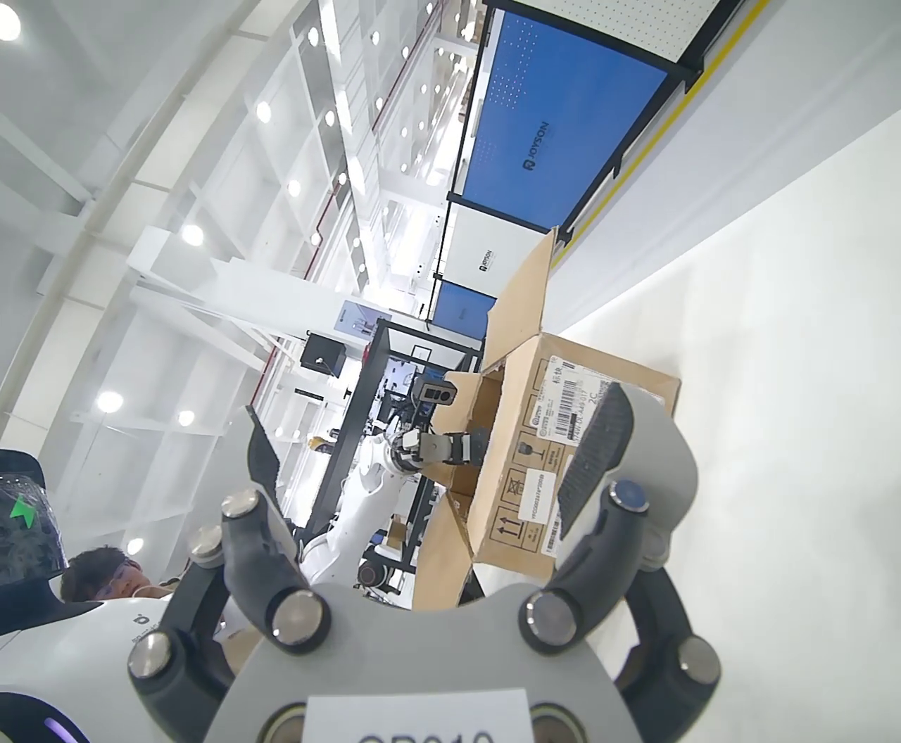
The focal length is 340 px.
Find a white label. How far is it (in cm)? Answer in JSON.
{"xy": [539, 483], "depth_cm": 32.2}
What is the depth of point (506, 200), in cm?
296.2
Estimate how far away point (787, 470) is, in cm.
22.3
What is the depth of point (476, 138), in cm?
247.1
